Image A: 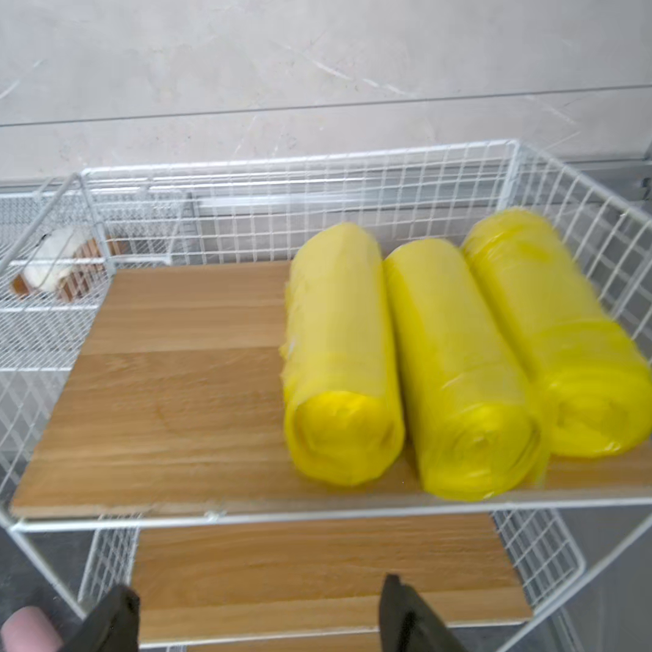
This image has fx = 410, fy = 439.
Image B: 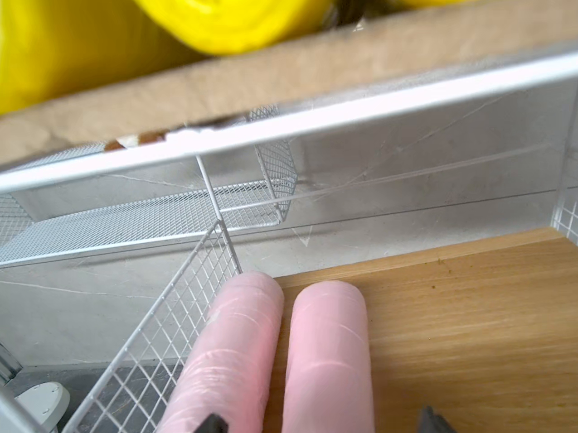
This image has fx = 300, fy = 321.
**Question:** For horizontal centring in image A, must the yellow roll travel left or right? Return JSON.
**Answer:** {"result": "left"}

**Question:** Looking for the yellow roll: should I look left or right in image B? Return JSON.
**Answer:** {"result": "left"}

